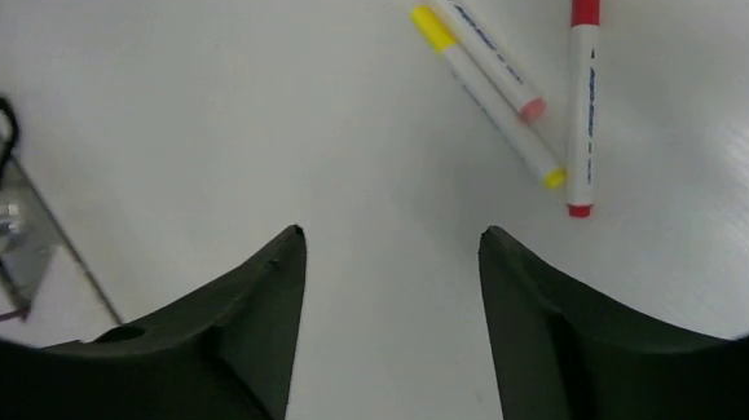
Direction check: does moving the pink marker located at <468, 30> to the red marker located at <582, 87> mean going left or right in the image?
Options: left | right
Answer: right
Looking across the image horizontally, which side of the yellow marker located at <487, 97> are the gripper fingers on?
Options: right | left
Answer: left
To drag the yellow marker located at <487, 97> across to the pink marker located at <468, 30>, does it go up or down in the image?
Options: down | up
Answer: up
